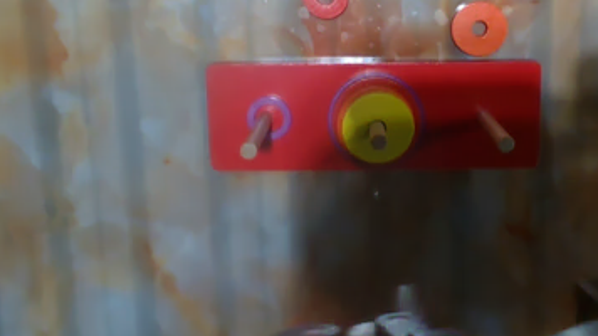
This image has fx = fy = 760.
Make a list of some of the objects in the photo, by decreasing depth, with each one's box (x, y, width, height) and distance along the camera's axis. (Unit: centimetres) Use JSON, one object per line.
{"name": "red peg board", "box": [207, 60, 334, 111], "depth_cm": 40.9}
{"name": "orange ring", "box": [452, 2, 57, 55], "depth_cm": 40.5}
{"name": "yellow ring", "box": [339, 92, 78, 71], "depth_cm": 38.0}

